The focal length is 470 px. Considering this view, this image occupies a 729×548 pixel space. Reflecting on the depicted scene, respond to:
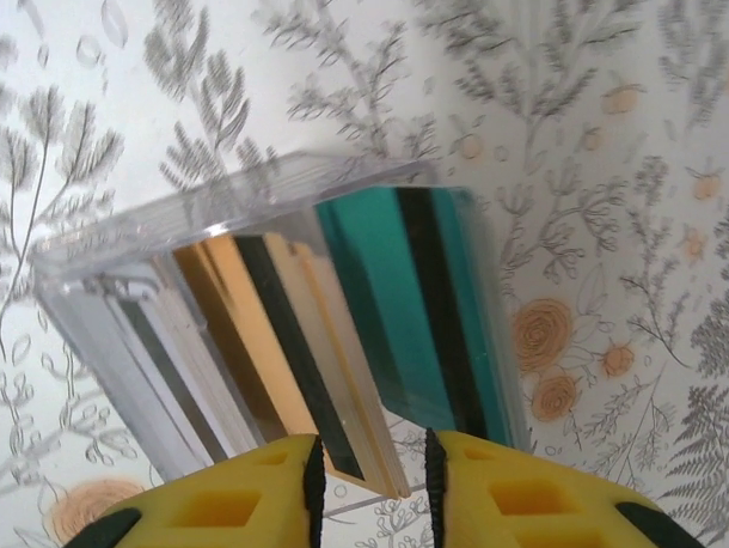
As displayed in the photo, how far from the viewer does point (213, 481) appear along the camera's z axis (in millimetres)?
72

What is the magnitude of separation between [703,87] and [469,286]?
171mm

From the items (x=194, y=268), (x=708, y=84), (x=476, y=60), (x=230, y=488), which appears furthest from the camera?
(x=708, y=84)

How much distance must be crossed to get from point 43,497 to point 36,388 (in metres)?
0.049

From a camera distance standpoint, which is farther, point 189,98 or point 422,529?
point 422,529

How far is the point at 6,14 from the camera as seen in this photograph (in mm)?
129

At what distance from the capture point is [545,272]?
0.207 meters

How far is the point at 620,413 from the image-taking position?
25.4 centimetres

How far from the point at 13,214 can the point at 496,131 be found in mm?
167

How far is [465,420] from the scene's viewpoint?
5.32 inches

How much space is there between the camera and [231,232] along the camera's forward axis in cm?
11.6

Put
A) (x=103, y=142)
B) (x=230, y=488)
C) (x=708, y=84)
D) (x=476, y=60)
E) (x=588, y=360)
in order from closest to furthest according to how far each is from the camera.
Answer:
(x=230, y=488), (x=103, y=142), (x=476, y=60), (x=708, y=84), (x=588, y=360)

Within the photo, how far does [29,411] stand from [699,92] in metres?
0.294

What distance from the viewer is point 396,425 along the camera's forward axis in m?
0.214

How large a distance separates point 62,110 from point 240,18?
0.060 metres

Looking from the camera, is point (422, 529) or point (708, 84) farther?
point (422, 529)

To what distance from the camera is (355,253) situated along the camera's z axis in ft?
0.434

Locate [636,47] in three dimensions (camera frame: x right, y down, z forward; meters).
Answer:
(0.107, -0.089, 0.181)

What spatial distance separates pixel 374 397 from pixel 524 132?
12.0cm

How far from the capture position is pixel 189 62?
144 mm

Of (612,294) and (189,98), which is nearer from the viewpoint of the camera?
(189,98)

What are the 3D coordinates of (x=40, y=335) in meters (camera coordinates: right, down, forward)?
(-0.111, 0.021, 0.159)

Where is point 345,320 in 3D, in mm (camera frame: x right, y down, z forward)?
(-5, 11, 117)
